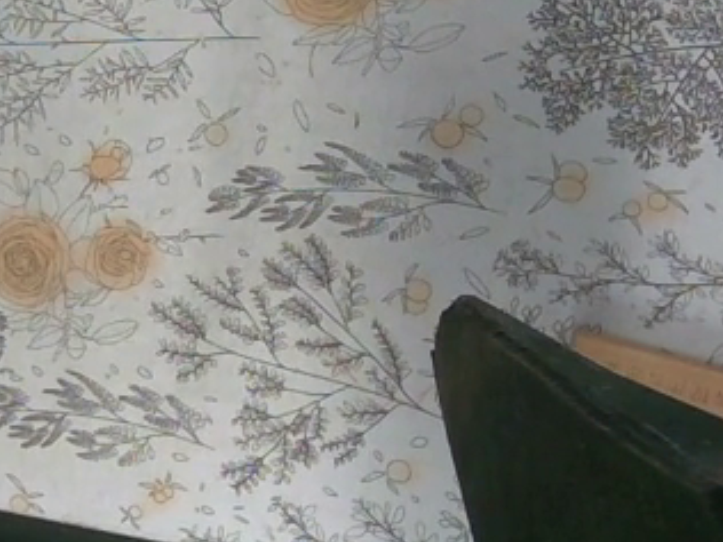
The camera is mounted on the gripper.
(1) Need depth of the surface at 614,181 from the camera.
Solution: 380 mm.
(2) Need depth of the surface at 387,40 from the camera.
Solution: 383 mm.
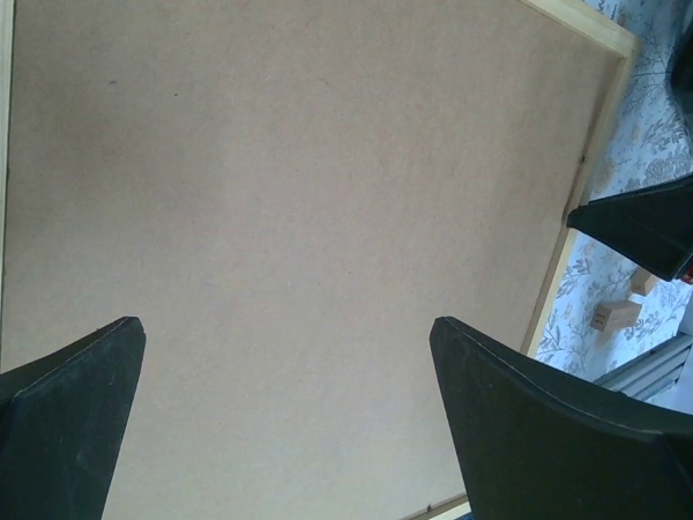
(3) Need depth of the surface at 88,166 from the camera.
Solution: 181 mm.
(4) Need depth of the surface at 444,324 from the camera.
Solution: 143 mm.
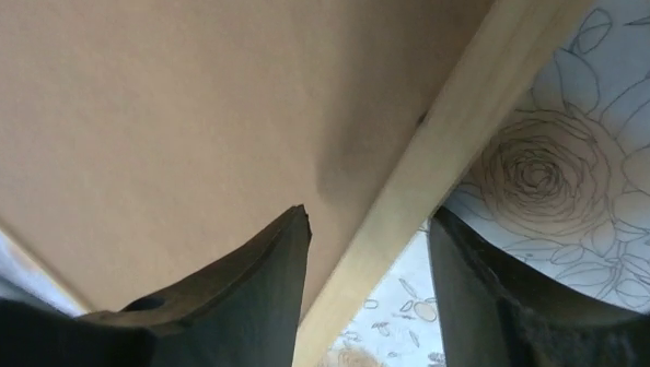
(5) Need depth of the surface at 426,83 from the camera.
Solution: 126 mm.
(6) Need depth of the surface at 230,98 from the camera.
Solution: 174 mm.
